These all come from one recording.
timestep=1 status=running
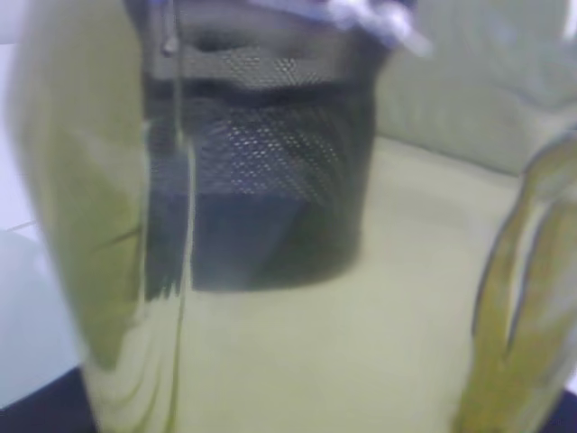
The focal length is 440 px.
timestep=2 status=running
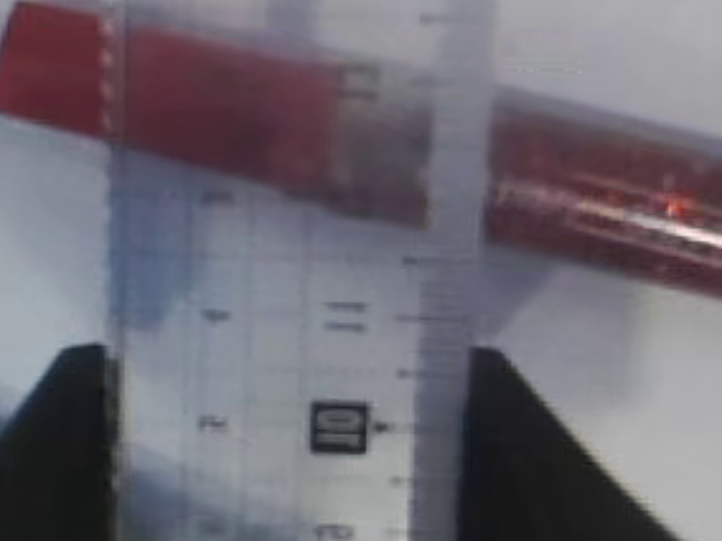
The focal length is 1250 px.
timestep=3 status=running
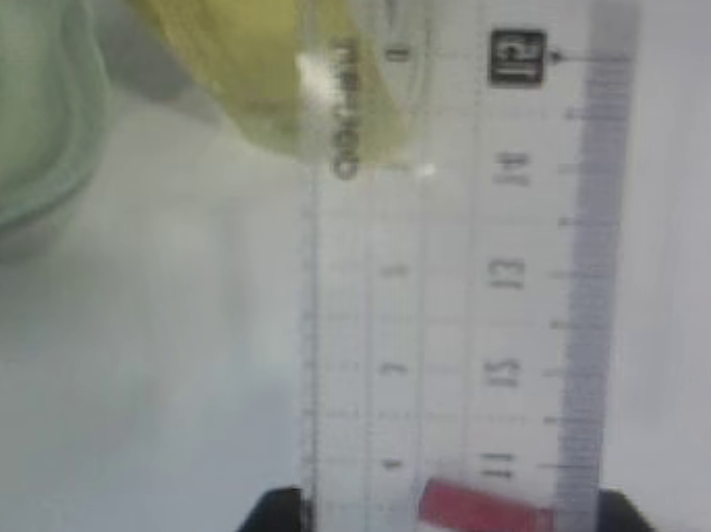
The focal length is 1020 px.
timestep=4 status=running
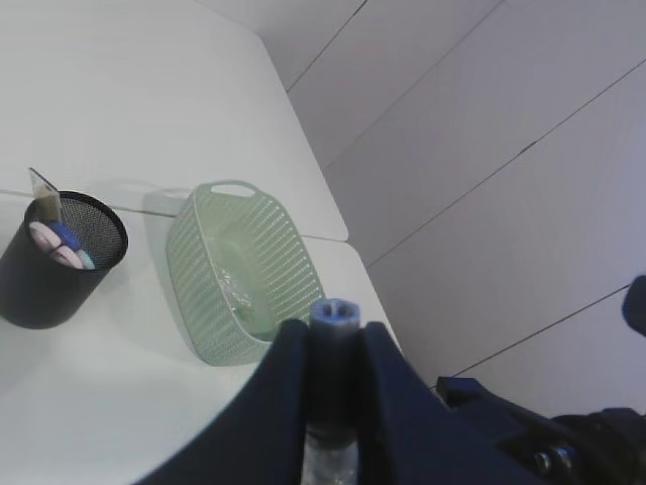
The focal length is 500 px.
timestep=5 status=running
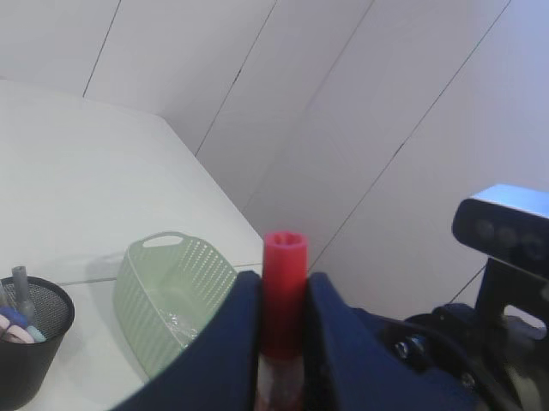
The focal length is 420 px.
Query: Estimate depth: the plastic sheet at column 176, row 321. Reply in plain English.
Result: It's 58.8 centimetres away.
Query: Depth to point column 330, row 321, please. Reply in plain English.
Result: Somewhere near 9.0 centimetres.
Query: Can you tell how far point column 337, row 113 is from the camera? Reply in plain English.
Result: Its depth is about 147.3 centimetres.
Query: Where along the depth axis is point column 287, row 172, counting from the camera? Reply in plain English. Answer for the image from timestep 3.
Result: I'd estimate 32.5 centimetres.
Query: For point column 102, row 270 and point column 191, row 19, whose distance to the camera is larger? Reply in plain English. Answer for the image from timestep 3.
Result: That would be point column 102, row 270.
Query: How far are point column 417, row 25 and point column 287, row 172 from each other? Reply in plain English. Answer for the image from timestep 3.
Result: Around 22.6 centimetres.
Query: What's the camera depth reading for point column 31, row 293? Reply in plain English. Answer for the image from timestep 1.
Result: I'd say 20.7 centimetres.
